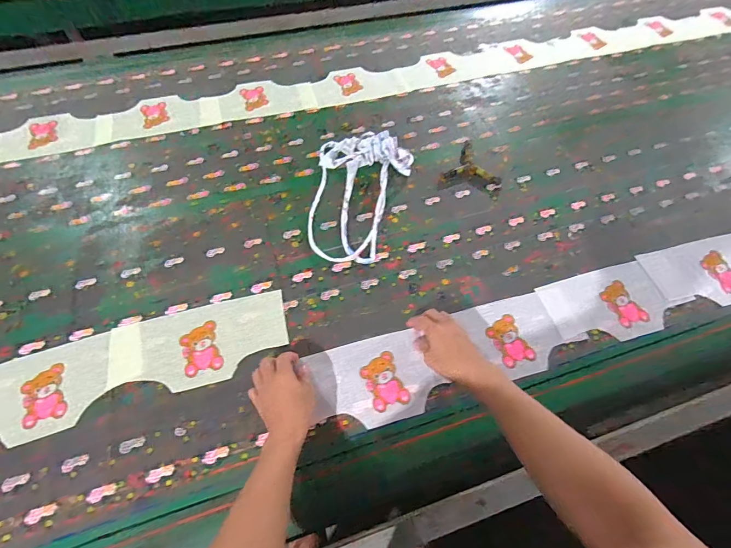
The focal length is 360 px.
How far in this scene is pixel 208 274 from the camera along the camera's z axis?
67.1 centimetres

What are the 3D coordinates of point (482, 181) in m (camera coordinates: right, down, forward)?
(0.259, -0.205, 0.794)

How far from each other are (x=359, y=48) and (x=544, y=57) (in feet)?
1.706

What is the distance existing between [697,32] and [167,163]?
1.536 meters

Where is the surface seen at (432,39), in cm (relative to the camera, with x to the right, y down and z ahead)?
(19.4, -67.7, 103.6)

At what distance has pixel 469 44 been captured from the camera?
3.417ft

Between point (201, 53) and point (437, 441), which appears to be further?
point (201, 53)

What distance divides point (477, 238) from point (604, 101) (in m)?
0.552

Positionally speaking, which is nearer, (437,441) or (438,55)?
(437,441)

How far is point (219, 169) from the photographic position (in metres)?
0.791

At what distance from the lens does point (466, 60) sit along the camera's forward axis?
99.1 centimetres

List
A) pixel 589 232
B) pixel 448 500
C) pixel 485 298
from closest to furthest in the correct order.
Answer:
pixel 448 500 → pixel 485 298 → pixel 589 232

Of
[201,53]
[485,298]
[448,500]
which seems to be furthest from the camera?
[201,53]

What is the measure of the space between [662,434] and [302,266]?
0.662 metres

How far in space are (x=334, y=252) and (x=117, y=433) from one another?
447 millimetres

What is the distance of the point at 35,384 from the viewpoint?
22.49 inches

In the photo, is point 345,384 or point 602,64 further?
point 602,64

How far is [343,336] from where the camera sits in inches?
24.75

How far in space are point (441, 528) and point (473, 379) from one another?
0.705ft

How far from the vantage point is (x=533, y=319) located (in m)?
0.640

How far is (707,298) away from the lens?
674 mm

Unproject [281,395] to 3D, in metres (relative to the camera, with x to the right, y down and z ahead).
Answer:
(-0.119, 0.171, 0.507)

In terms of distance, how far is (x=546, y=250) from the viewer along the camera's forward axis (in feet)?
2.333
